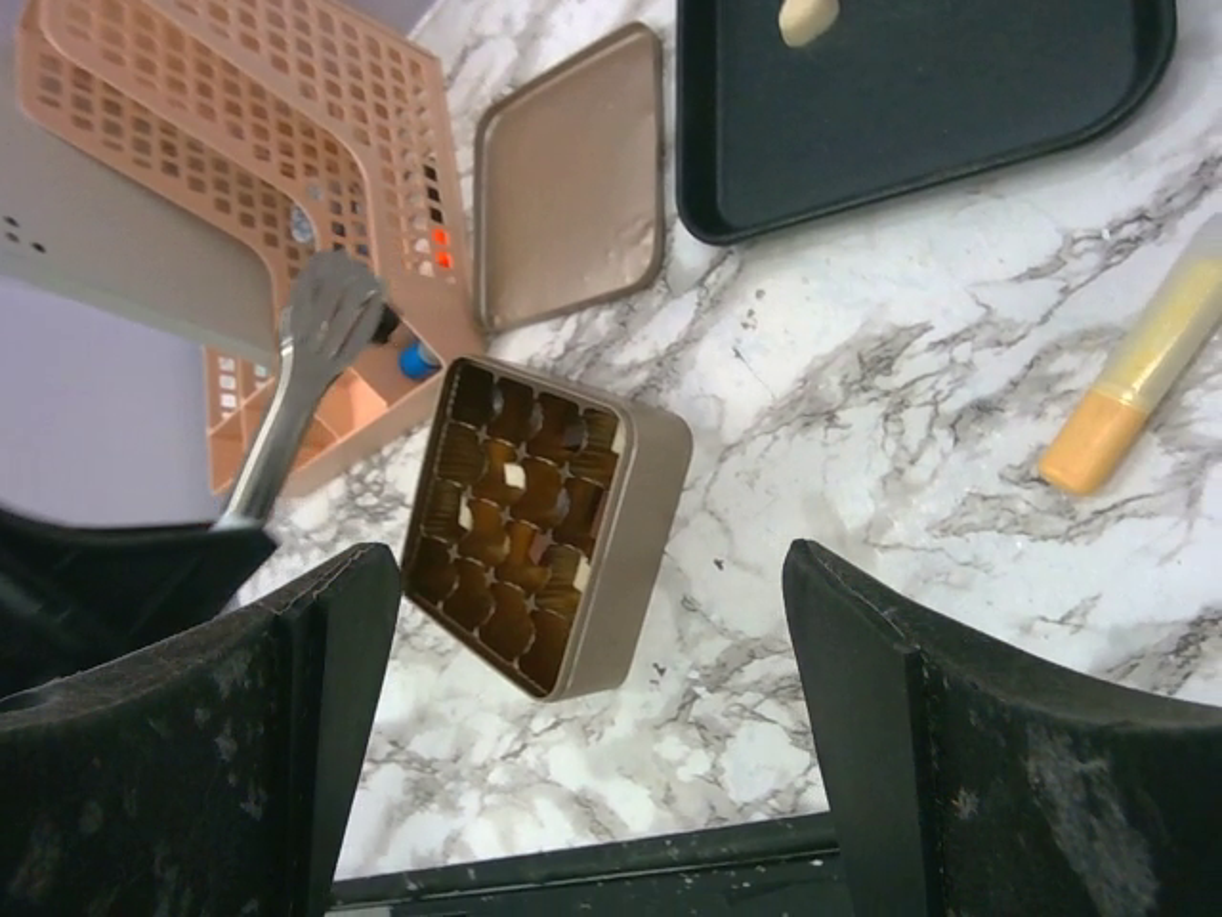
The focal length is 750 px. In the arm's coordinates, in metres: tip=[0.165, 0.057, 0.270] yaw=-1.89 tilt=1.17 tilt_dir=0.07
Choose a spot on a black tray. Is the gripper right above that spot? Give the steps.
Black tray: pixel (923, 94)
Spot straight below the gripper: (993, 566)
Error right in the picture ≈ -0.009 m
Error up in the picture ≈ 0.235 m
Picture right, in the arm's axes = (cos(yaw), sin(yaw)) = (cos(-1.89), sin(-1.89)) = (-0.314, -0.949)
Picture up, in the arm's axes = (-sin(yaw), cos(yaw)) = (0.949, -0.314)
Move = error right × picture right + error up × picture up = -0.009 × (-0.314, -0.949) + 0.235 × (0.949, -0.314) = (0.226, -0.065) m
New position = tip + move = (0.165, 0.057) + (0.226, -0.065) = (0.391, -0.008) m
Distance to move = √(0.226² + (-0.065)²) = 0.235 m
Lined up (within 0.02 m)? 0.235 ≥ 0.02, so no
